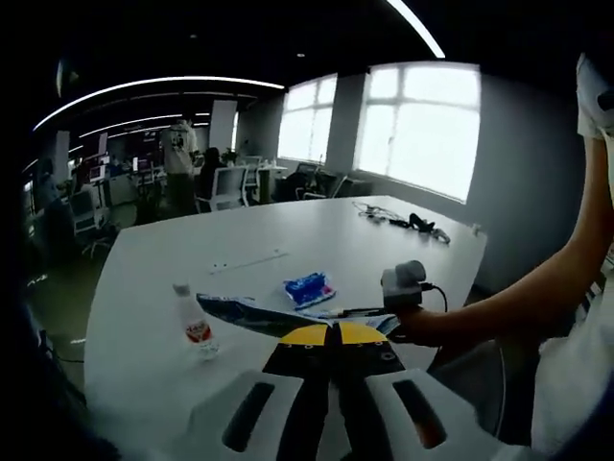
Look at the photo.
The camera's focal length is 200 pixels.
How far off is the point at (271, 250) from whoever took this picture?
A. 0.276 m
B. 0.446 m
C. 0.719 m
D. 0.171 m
C.
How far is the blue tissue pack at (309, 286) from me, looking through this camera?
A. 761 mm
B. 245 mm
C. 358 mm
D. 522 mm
D.
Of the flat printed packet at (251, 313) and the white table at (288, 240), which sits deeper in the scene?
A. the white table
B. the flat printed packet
A.
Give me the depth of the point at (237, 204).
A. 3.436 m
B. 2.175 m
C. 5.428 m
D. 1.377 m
B.
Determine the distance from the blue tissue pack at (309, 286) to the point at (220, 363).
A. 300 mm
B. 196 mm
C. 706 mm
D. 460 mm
A.
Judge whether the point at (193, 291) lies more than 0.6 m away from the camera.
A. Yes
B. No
B.
